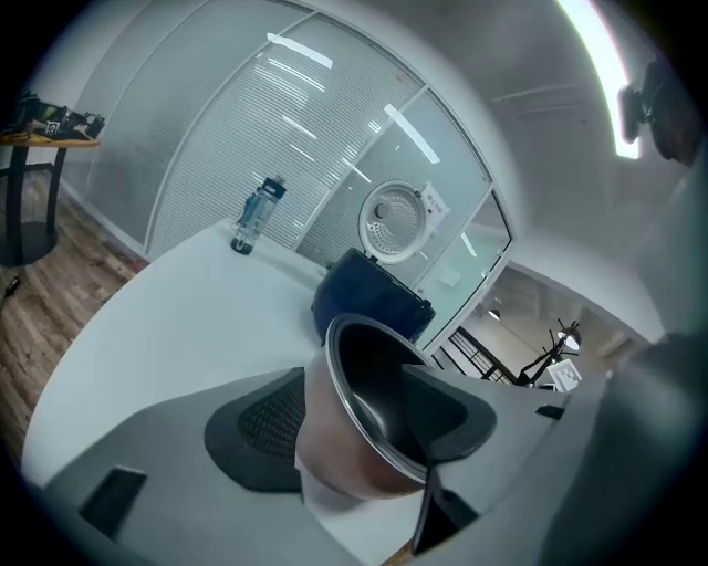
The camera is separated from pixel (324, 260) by 1236 mm.
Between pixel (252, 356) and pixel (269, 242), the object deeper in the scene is pixel (269, 242).
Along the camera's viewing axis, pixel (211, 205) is 857 mm out.
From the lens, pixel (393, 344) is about 255 mm away.
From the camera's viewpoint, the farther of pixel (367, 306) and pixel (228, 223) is pixel (228, 223).
